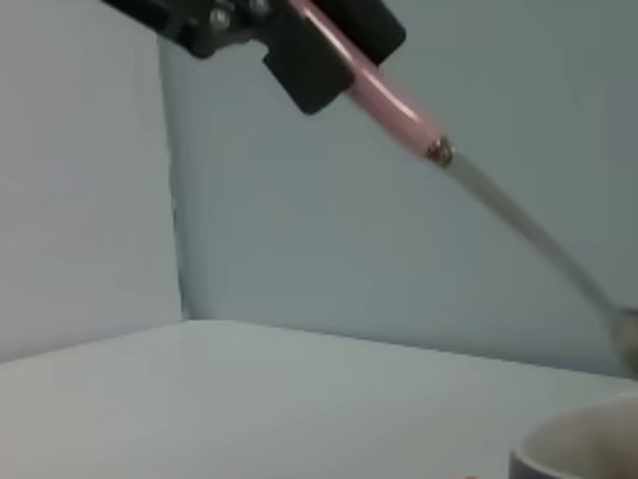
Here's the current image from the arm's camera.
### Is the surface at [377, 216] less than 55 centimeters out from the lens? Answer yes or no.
No.

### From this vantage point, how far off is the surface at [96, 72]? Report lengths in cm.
Roughly 93.8 centimeters.

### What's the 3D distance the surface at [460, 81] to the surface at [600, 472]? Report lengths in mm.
Roughly 450 millimeters.

